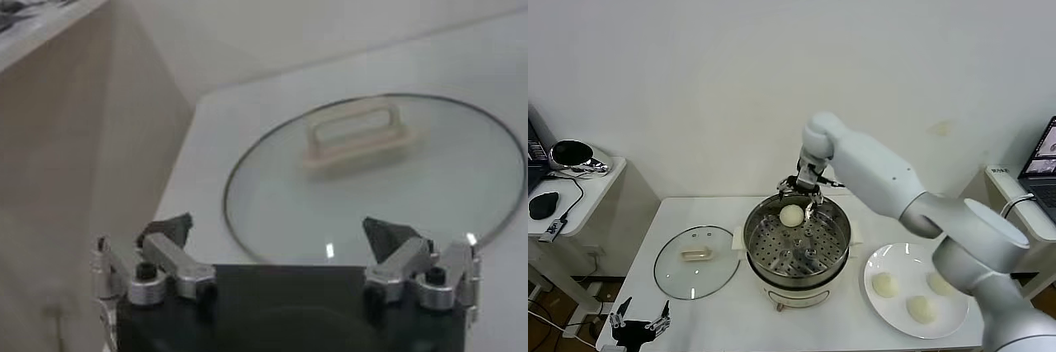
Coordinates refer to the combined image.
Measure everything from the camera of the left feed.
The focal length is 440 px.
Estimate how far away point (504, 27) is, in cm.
61.2
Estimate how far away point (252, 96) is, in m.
0.663
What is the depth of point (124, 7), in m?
0.689
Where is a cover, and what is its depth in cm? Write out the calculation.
Position in the image: (380, 176)
Edge pixels: (222, 207), (522, 149)
Span in the image = sqrt((522 - 222)^2 + (207 - 149)^2) = 306 px
Actual span ≈ 28.7 cm
Distance from the camera = focal length * actual span / span in the image = 440 * 28.7 / 306 = 41.3 cm
